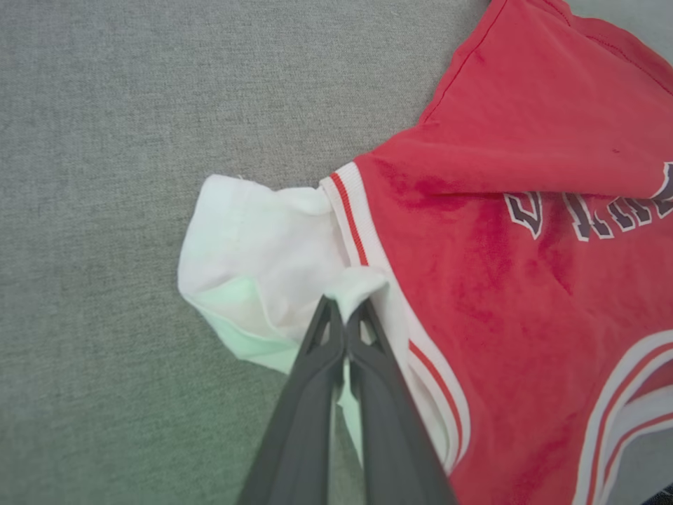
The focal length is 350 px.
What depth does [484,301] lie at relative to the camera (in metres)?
0.166

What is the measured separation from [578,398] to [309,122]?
0.637ft

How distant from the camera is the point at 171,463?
13.4 centimetres

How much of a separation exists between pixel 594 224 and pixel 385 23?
190mm

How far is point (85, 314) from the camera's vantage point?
14.2 centimetres

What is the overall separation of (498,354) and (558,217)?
90 millimetres

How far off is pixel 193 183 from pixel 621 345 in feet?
0.762

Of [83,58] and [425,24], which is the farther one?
[425,24]

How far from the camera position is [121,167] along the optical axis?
0.158m

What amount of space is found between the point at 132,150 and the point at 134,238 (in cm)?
4.3

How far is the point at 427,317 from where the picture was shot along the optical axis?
0.506 ft

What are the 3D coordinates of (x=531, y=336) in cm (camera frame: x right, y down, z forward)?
(9.4, 4.1, 16.4)

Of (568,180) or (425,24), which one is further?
(425,24)

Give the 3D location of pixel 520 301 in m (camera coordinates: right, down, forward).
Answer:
(0.092, 0.024, 0.169)

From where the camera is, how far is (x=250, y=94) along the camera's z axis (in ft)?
0.609

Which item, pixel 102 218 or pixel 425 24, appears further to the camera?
pixel 425 24

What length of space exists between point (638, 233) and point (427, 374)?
170 millimetres

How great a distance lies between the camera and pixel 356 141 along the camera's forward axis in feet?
0.630

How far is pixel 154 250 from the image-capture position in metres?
0.154

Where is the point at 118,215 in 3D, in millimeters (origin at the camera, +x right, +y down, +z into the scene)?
(-96, -16, 153)

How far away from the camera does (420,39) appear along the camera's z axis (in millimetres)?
238
